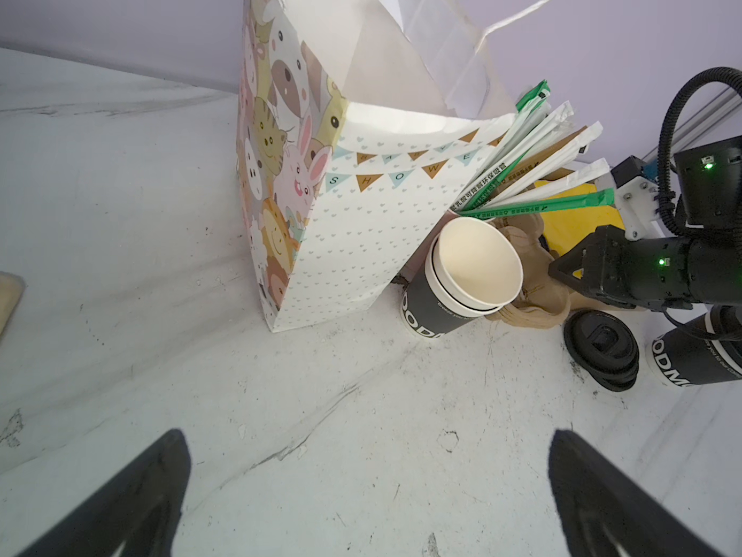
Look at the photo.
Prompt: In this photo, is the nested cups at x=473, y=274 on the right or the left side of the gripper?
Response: right

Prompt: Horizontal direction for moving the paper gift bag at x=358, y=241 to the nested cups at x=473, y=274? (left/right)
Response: right

